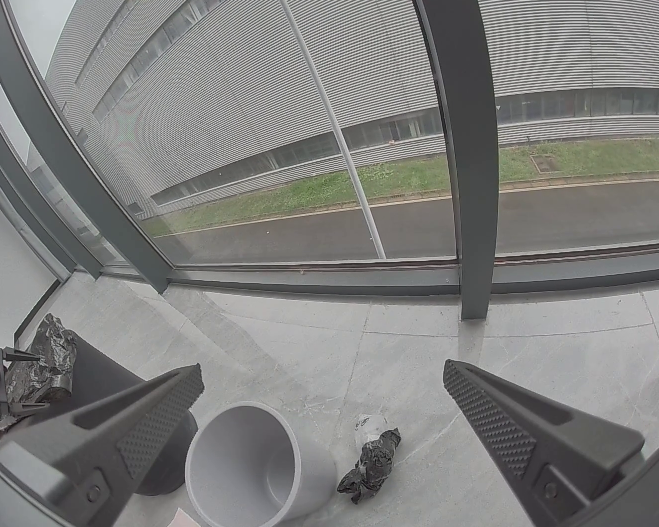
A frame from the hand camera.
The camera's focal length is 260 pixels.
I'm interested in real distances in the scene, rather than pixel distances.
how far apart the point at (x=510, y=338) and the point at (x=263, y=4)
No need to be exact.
34 in
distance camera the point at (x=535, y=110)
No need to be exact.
14 in
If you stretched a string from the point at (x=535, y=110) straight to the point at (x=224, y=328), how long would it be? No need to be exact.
42 in
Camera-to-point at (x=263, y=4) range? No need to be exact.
13 in
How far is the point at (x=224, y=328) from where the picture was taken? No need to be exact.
34 in
